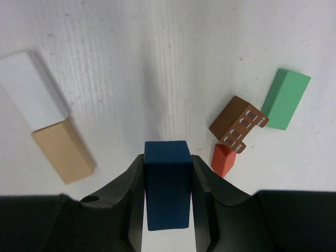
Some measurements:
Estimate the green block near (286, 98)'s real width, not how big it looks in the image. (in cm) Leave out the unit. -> 3.1
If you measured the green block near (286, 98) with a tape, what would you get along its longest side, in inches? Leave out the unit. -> 2.3
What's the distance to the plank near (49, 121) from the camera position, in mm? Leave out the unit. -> 173
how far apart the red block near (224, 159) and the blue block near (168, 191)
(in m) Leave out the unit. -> 0.097
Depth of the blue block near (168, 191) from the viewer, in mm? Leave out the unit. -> 130
